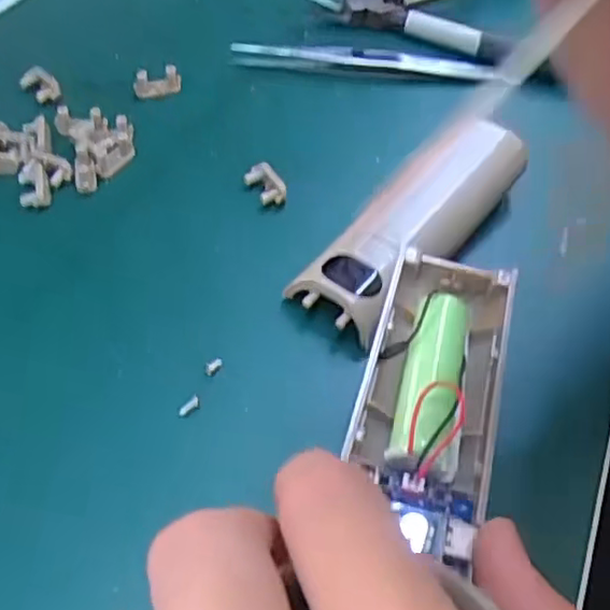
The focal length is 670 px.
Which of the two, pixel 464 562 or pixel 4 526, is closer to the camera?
pixel 464 562

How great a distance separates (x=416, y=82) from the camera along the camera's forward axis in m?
0.310

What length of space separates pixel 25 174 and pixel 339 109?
131mm

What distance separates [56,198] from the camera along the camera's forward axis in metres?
0.246

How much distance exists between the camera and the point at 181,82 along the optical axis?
0.294 meters

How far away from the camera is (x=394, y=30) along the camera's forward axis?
0.331m

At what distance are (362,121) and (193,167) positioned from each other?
0.253 ft

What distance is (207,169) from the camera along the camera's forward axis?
26.5 centimetres

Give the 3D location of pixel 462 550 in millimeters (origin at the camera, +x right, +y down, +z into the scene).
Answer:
(34, 53, 140)

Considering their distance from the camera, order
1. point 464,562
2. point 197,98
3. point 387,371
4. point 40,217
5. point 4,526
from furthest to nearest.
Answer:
point 197,98 → point 40,217 → point 4,526 → point 387,371 → point 464,562

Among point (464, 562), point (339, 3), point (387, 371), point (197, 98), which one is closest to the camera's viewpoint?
point (464, 562)

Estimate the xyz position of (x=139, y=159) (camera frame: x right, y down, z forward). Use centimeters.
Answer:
(-6.3, -5.5, 26.2)

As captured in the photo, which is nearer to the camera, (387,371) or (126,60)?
(387,371)

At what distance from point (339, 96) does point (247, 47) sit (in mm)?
45

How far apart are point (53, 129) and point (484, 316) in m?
0.180

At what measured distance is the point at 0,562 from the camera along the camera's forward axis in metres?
0.186

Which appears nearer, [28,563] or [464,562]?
[464,562]

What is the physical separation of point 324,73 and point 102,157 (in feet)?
0.361

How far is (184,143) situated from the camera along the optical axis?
0.273 metres

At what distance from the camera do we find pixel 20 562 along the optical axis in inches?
7.36

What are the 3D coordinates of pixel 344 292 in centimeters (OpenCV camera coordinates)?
(1.2, -0.4, 21.1)

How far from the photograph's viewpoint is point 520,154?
0.252 metres

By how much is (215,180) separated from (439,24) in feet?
0.473
